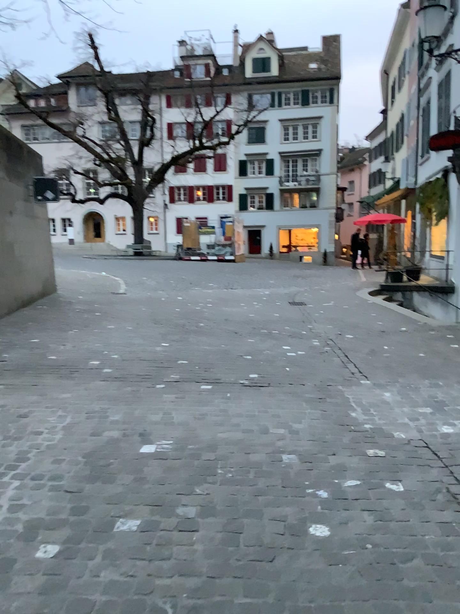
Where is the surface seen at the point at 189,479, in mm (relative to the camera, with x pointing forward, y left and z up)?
(2807, 220, -991)

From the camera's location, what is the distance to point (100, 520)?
237 centimetres

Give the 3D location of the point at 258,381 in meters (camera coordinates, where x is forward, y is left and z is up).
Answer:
(4.78, -0.28, -0.76)

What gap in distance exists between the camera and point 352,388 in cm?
459

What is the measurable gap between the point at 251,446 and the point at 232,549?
1.12 meters

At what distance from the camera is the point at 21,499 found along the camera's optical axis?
2.56 metres

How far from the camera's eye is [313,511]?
2.52 m

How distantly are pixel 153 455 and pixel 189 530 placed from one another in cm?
85

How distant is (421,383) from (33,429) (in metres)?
3.36

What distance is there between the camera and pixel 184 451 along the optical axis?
126 inches

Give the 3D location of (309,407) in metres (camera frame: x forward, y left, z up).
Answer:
(4.07, -0.64, -0.86)

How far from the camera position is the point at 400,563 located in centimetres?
211

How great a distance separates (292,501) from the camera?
261 cm

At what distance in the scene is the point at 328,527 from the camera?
7.77ft

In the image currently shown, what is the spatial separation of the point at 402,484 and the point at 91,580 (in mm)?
1719

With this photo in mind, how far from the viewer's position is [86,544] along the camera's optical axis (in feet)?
7.18
